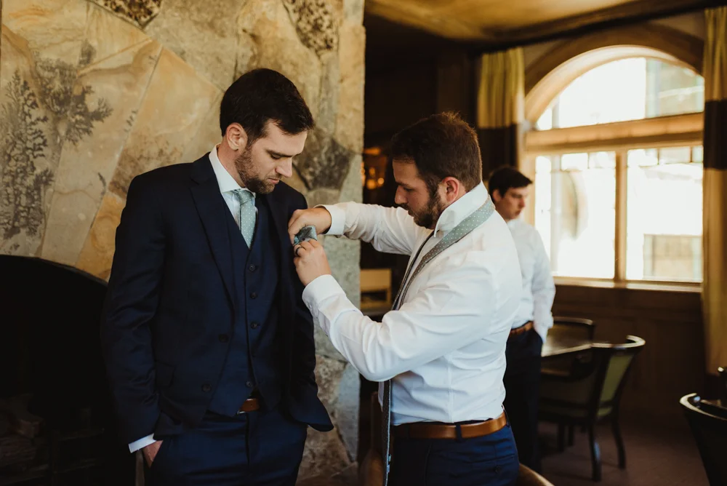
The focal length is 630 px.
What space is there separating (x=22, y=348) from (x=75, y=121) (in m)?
0.91

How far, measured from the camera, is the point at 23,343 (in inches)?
91.0

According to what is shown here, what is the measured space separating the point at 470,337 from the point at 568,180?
4.78 meters

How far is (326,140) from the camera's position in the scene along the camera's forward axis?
2.73 metres

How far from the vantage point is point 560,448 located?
418 centimetres

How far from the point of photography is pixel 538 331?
333 centimetres

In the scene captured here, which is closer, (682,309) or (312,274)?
(312,274)

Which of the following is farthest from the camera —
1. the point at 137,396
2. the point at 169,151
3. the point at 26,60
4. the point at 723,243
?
the point at 723,243

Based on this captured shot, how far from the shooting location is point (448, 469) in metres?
1.52

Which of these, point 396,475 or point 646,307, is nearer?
point 396,475

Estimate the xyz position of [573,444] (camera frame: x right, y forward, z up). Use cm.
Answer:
(145, 433, -138)

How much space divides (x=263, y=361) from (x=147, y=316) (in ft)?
1.01

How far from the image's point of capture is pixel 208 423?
154 centimetres

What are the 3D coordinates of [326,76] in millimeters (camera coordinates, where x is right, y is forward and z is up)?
(-159, 2730, 720)

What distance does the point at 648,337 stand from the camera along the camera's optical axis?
5.07 metres

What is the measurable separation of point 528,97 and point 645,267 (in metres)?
1.84

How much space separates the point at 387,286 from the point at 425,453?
14.9 feet

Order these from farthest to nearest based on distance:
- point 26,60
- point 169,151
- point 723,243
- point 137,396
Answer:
point 723,243 → point 169,151 → point 26,60 → point 137,396

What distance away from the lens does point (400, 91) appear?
6895 mm

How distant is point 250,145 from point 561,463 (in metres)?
3.22

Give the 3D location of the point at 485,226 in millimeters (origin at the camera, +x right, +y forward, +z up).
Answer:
(307, 1581, 41)

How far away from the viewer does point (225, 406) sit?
1529 mm

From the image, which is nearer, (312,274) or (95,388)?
(312,274)
